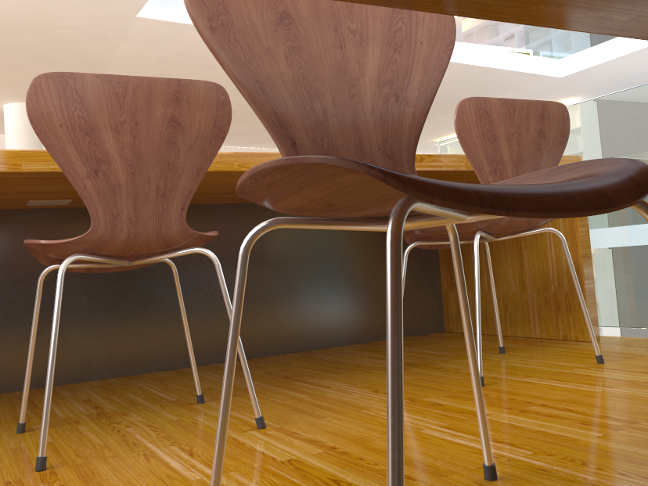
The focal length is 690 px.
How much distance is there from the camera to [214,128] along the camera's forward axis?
1.38 metres

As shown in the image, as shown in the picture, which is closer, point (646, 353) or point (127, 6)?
point (646, 353)

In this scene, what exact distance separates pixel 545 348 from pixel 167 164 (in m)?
1.40

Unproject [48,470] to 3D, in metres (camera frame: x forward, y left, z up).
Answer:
(1.17, 0.47, -0.38)

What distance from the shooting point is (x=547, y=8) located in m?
0.72

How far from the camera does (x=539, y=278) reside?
2426 millimetres

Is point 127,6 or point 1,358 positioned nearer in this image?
point 1,358

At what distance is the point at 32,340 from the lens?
1485 millimetres

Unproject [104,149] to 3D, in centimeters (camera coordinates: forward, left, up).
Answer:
(127, 40, 17)

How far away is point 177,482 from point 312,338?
155 cm

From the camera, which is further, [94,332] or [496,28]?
[496,28]

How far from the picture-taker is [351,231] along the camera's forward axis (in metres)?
2.70

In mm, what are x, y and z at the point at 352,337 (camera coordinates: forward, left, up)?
(2672, -109, -362)

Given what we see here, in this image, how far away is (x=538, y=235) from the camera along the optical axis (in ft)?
7.95

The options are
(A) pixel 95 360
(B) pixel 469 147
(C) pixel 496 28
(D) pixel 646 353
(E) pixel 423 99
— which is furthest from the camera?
(C) pixel 496 28

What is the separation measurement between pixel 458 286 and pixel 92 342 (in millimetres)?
1598

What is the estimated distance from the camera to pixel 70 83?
1.23m

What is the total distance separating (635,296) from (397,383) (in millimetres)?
2011

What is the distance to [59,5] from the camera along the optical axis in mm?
5878

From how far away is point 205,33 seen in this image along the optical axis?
78 centimetres

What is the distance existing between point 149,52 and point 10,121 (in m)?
2.38

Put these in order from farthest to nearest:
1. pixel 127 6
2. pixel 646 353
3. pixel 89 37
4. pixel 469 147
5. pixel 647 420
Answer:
pixel 89 37
pixel 127 6
pixel 646 353
pixel 469 147
pixel 647 420

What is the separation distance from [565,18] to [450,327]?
2.20 meters
